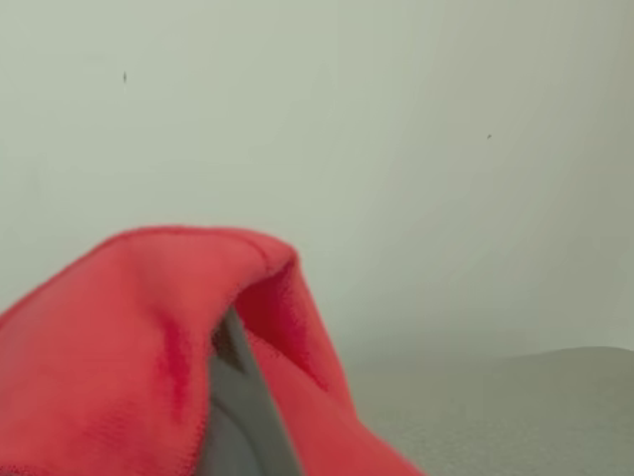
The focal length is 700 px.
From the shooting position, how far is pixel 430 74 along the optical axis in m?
0.78

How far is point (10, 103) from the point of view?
0.59m

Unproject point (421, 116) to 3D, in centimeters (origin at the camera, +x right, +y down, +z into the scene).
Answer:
(10.4, -12.9, 80.4)

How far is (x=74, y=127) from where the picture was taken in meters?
0.63

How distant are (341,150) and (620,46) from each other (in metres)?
0.34

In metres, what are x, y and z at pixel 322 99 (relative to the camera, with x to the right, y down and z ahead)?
(0.003, -0.140, 0.738)

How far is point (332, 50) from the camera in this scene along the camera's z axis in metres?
0.72

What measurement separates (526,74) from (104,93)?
0.46 metres

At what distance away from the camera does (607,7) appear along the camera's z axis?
2.762 ft

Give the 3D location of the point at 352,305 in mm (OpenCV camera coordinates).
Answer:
(39, 82, 889)

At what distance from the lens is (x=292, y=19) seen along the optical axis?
2.235ft

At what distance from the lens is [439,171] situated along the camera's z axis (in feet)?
2.80

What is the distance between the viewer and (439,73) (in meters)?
0.79

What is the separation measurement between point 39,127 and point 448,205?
0.48 m

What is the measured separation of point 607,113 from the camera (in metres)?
0.92
